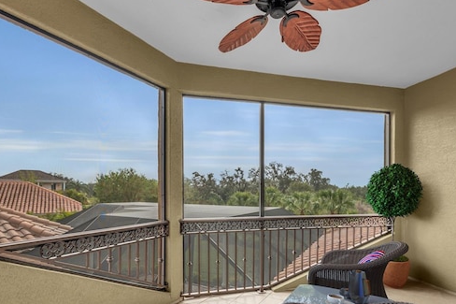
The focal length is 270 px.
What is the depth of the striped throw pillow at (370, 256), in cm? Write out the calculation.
Edge pixels: (358, 263), (383, 251)
Real size: about 23.4 cm
Size in the image = sqrt((383 - 358)^2 + (263 - 251)^2) = 28 px
Depth = focal length * real size / size in the image = 270 * 23.4 / 28 = 225.6 cm
